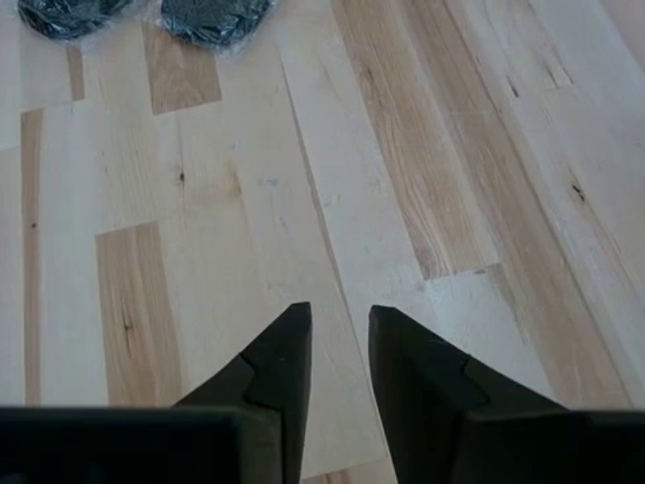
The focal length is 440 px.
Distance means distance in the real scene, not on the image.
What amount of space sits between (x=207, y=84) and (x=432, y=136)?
15.0 centimetres

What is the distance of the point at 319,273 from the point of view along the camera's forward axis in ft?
0.797

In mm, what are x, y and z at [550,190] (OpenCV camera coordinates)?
(132, -30, 259)

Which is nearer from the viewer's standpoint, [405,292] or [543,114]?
[405,292]

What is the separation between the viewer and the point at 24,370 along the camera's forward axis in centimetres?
22.5

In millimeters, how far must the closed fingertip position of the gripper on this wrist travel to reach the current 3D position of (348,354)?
126

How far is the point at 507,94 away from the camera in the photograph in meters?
0.282

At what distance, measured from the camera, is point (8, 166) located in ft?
0.875

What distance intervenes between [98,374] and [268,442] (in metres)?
0.214

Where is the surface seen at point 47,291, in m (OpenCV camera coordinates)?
(-0.157, 0.028, 0.240)

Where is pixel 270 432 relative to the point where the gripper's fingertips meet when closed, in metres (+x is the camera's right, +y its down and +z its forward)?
(-0.011, 0.003, -0.059)

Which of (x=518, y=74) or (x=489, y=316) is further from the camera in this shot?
(x=518, y=74)

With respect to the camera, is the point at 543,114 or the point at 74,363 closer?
the point at 74,363

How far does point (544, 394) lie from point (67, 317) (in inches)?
10.04

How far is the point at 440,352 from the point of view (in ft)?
0.255

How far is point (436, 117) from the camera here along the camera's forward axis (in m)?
0.277

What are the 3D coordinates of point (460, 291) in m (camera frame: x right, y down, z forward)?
(0.074, 0.026, 0.240)

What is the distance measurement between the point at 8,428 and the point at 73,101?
0.306 metres

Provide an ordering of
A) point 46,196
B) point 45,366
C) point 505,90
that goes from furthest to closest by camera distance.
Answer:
point 505,90
point 46,196
point 45,366

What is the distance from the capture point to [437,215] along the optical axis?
25.5cm

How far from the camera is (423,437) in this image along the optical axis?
0.235 feet

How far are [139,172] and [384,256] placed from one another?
0.518 ft

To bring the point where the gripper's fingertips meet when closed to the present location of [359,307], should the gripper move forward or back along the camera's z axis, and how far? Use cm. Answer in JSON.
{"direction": "forward", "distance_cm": 12.7}

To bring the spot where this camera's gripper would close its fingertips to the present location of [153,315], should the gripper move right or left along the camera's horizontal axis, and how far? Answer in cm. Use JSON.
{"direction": "left", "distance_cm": 9.8}

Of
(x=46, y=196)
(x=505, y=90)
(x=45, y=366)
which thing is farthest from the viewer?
(x=505, y=90)

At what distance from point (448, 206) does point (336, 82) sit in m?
0.109

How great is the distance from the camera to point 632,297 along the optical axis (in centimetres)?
23.8
